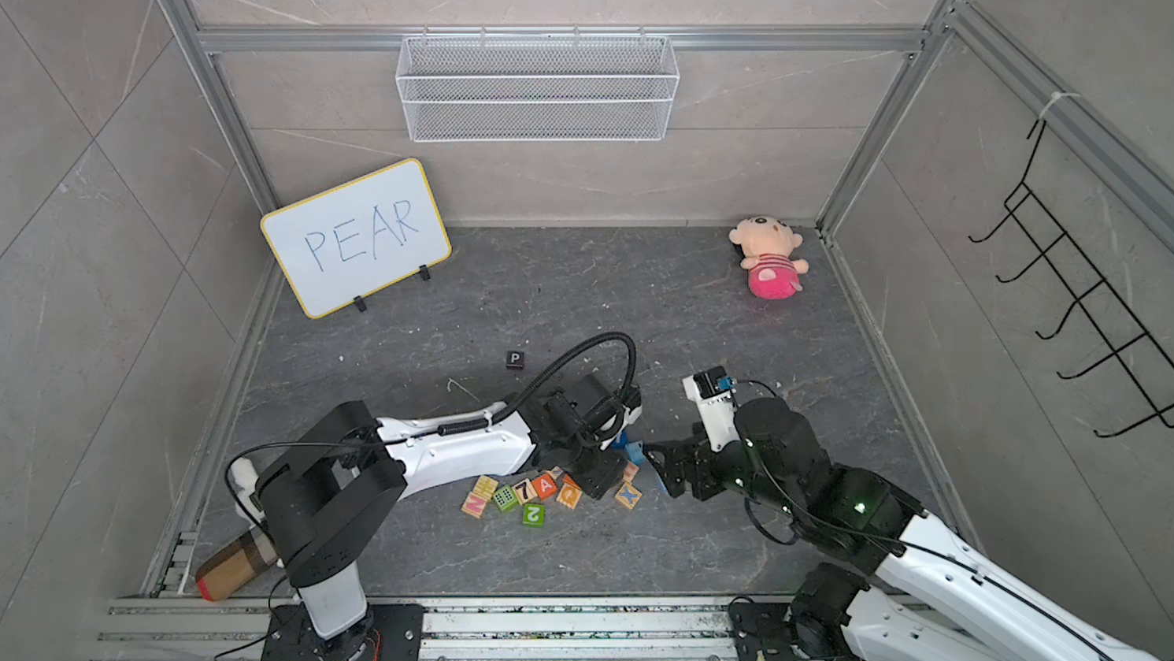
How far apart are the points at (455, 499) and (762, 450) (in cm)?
48.2
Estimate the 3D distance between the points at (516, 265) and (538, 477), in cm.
44.4
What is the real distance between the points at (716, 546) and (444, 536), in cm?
39.4
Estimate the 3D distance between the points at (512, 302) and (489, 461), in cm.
55.1
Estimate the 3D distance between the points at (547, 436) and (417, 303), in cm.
54.8
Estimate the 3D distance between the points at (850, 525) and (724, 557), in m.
0.348
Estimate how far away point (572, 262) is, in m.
1.177
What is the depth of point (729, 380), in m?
0.659
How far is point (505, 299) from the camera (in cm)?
110.9
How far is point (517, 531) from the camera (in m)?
0.838
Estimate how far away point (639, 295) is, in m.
1.119
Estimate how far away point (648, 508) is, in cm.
86.3
